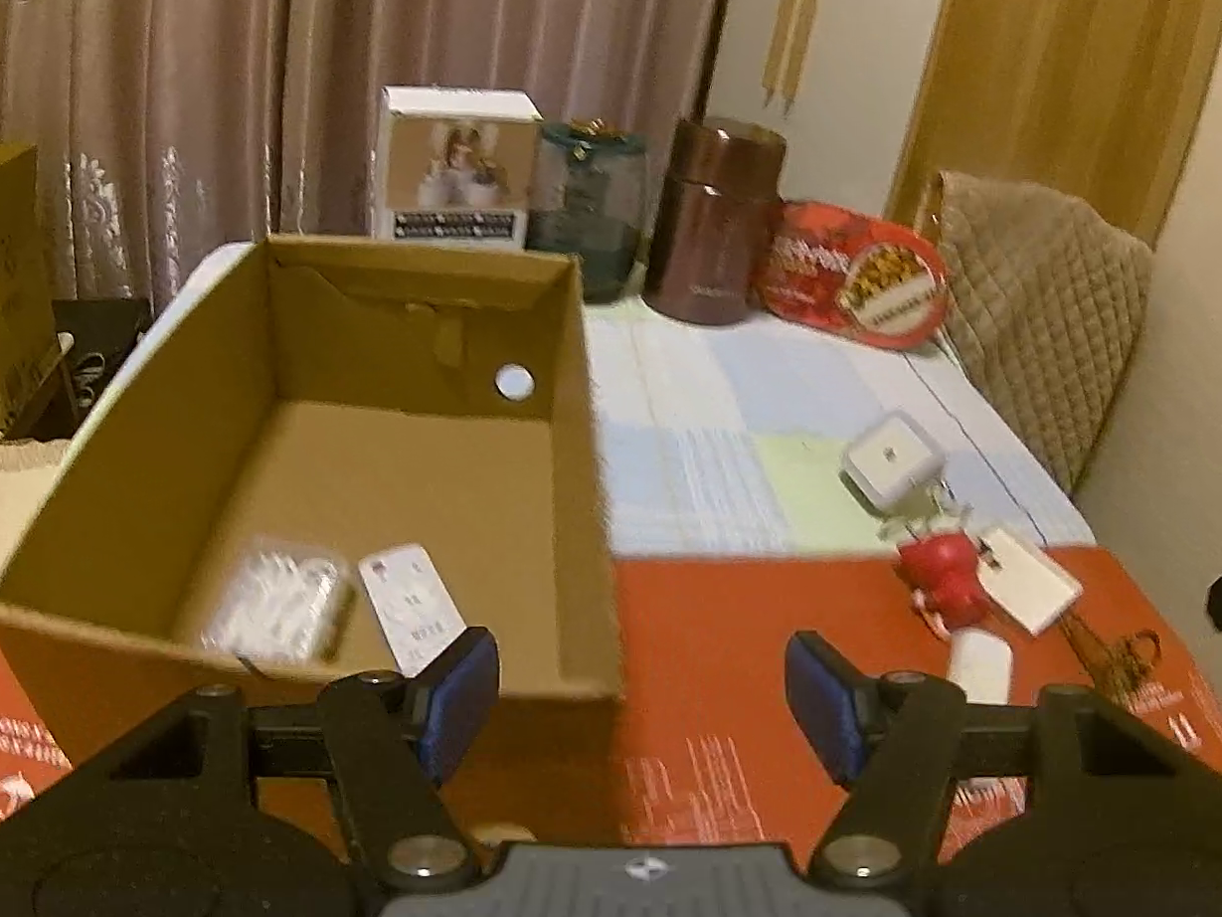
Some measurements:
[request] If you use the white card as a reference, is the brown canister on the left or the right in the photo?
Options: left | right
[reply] left
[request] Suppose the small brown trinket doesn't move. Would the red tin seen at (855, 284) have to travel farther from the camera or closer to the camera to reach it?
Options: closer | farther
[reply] closer
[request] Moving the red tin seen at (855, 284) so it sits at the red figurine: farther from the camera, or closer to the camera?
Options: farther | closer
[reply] closer
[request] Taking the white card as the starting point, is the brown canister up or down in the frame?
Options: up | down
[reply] up
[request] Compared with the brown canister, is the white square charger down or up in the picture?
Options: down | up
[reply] down
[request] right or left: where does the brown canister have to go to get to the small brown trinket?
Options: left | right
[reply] right
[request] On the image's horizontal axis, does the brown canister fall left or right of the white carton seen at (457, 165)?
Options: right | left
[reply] right
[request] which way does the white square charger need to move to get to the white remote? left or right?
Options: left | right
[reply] left
